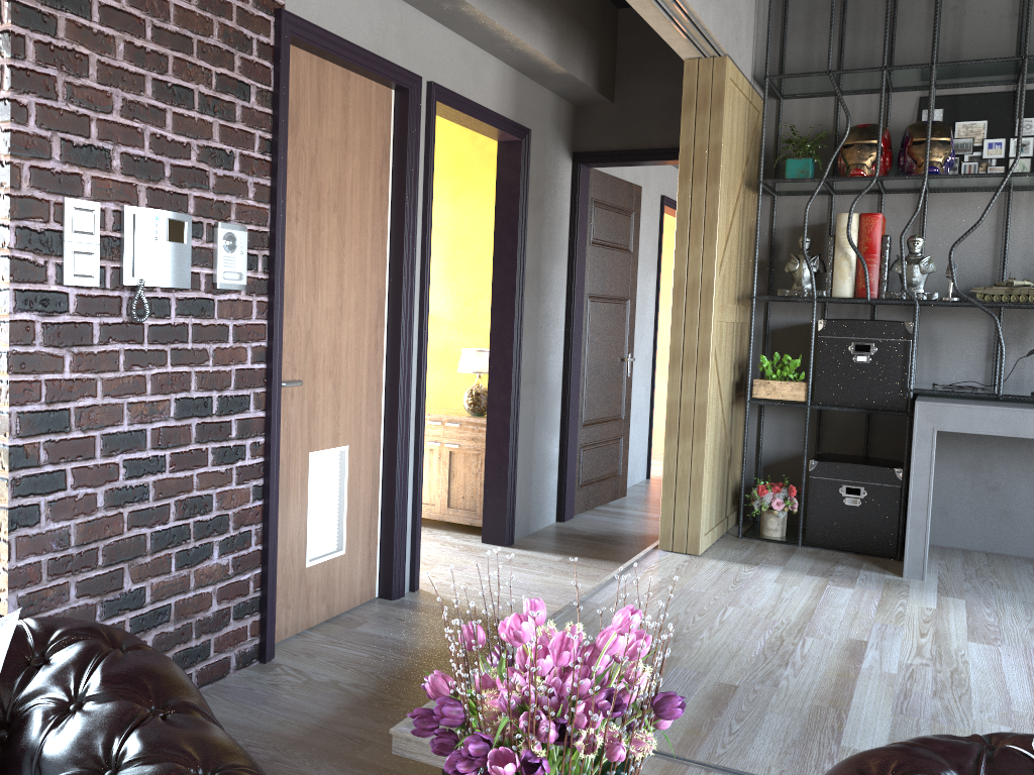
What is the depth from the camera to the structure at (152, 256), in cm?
295.6
